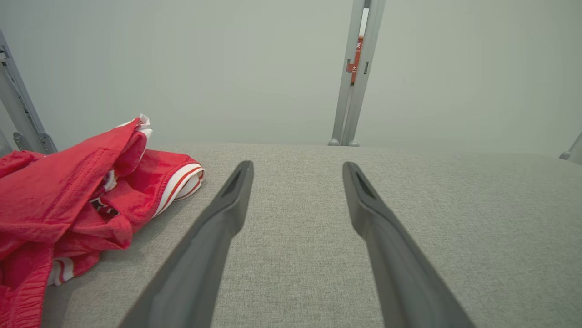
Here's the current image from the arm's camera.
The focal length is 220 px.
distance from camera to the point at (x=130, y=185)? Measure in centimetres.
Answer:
roughly 24.5 centimetres
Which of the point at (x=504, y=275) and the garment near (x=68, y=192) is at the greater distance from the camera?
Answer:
the point at (x=504, y=275)
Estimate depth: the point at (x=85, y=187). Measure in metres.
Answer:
roughly 0.181 metres
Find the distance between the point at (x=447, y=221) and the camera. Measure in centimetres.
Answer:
roughly 27.7 centimetres
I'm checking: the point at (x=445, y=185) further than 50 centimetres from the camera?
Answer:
no
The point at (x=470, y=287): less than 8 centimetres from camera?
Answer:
no
